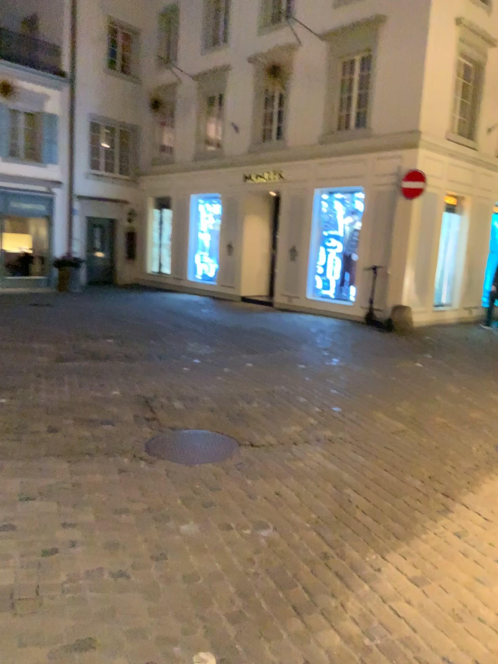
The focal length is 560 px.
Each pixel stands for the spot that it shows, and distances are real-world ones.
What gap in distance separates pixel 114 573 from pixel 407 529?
160cm

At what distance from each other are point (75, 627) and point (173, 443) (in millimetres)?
2185

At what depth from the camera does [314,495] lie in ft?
11.5

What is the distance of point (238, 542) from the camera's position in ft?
9.39

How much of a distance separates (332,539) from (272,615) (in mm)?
731

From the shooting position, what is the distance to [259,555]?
9.00ft

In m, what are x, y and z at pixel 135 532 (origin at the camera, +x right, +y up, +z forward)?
(-0.59, -1.08, 2.91)

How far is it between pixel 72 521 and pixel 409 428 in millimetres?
3017

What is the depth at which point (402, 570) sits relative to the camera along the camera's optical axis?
2.67 metres

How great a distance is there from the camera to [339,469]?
3.94 metres

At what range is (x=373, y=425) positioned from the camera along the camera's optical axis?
4.93m

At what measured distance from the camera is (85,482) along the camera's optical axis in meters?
3.51

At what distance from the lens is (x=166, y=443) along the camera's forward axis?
4324 millimetres

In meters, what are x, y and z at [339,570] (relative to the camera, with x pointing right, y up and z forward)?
(0.44, -1.17, 2.65)

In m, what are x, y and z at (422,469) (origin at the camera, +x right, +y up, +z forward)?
(1.25, -1.03, 3.97)

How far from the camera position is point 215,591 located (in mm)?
2428
